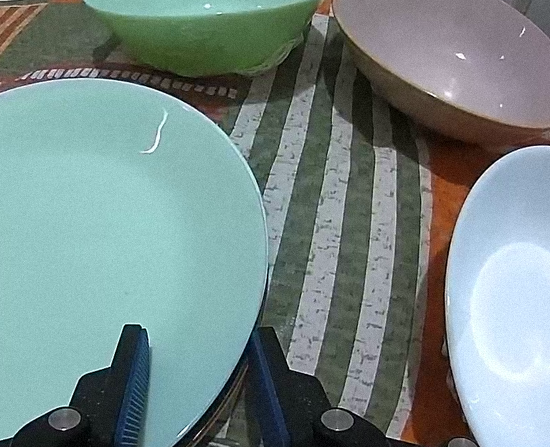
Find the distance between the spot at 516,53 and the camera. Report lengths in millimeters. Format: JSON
{"value_mm": 234}
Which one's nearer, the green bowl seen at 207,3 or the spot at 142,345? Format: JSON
{"value": "spot at 142,345"}
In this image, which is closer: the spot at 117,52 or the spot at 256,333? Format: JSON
{"value": "spot at 256,333"}
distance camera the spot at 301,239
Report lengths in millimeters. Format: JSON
{"value_mm": 173}
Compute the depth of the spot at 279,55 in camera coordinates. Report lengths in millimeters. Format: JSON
{"value_mm": 211}
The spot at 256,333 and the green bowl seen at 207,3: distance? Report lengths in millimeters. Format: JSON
{"value_mm": 240}
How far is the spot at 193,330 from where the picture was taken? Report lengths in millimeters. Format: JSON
{"value_mm": 125}
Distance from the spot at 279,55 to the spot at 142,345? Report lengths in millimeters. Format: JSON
{"value_mm": 165}
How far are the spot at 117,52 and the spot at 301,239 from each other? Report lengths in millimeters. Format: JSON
{"value_mm": 169}
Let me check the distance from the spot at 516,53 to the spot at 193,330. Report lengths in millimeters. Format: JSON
{"value_mm": 263}
